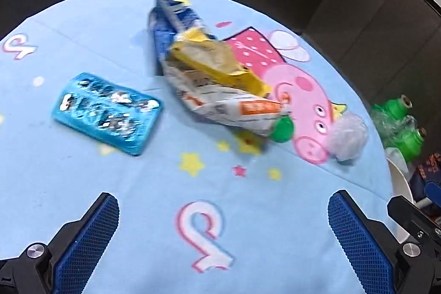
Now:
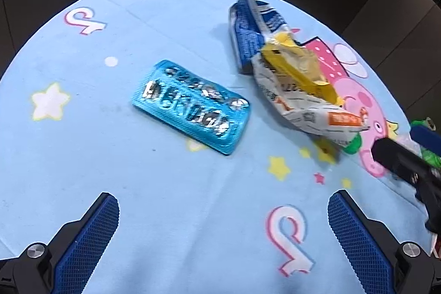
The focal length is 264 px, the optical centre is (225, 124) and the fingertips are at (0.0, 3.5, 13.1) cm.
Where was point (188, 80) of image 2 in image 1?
[101, 89]
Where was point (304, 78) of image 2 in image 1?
[215, 71]
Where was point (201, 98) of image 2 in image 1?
[111, 104]
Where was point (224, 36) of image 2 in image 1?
[145, 41]
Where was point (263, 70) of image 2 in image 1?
[169, 69]
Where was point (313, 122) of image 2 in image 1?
[227, 114]
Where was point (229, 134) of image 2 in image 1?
[136, 135]
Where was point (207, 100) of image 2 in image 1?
[116, 105]
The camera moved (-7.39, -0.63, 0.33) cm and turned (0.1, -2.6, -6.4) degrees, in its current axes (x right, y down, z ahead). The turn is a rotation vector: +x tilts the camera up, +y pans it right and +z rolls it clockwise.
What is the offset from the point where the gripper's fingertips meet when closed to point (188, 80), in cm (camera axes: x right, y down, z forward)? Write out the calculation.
In image 1: (101, 89)
Lens distortion: too large to triangulate
Depth by eye ≈ 24.4 cm
Right of the camera = (x − centre x) × depth ÷ focal length = (188 − 225) × 24.4 ÷ 264 = -3.4 cm
Down from the camera = (y − centre y) × depth ÷ focal length = (80 − 124) × 24.4 ÷ 264 = -4.1 cm
Offset = (right, down, depth) − fingertips = (-3.4, -4.1, 24.4) − (0.0, 3.5, 13.1) = (-3.4, -7.6, 11.3) cm
Is that point where the fingertips would close? no
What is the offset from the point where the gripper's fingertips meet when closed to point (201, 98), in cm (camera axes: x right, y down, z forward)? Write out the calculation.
In image 1: (111, 104)
Lens distortion: too large to triangulate
Depth by eye ≈ 23.5 cm
Right of the camera = (x − centre x) × depth ÷ focal length = (201 − 225) × 23.5 ÷ 264 = -2.1 cm
Down from the camera = (y − centre y) × depth ÷ focal length = (98 − 124) × 23.5 ÷ 264 = -2.3 cm
Offset = (right, down, depth) − fingertips = (-2.1, -2.3, 23.5) − (0.0, 3.5, 13.1) = (-2.1, -5.8, 10.4) cm
Is that point where the fingertips would close? no
